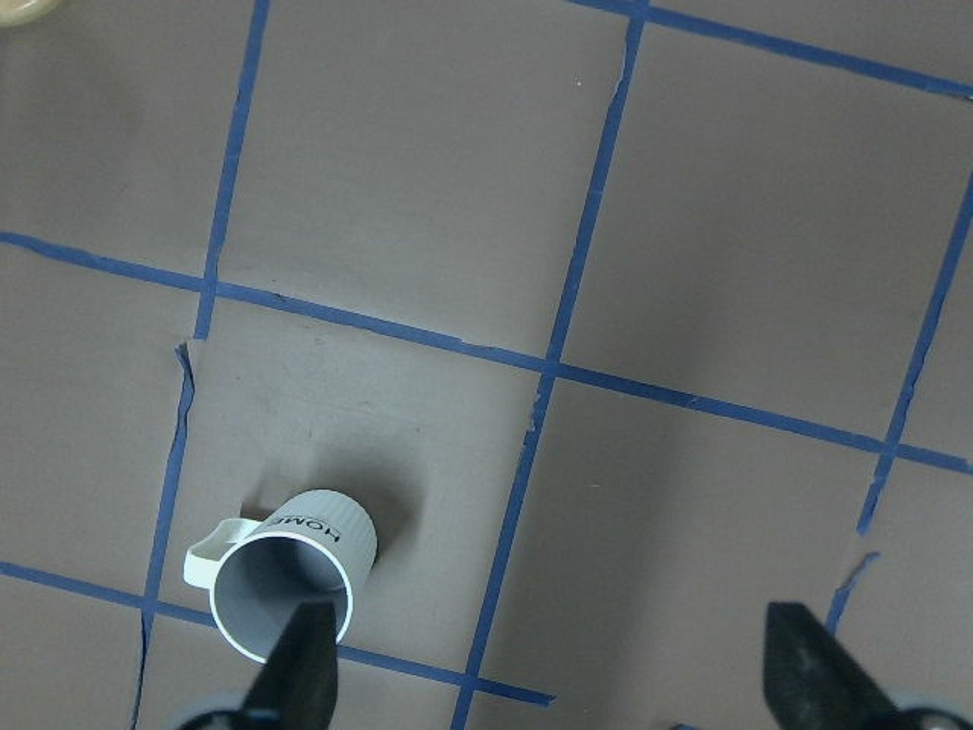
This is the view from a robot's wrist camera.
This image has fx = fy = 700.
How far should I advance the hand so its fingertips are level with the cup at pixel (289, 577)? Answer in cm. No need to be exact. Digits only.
33

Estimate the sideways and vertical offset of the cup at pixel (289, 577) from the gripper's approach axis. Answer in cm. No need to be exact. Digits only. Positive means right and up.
[-16, -13]

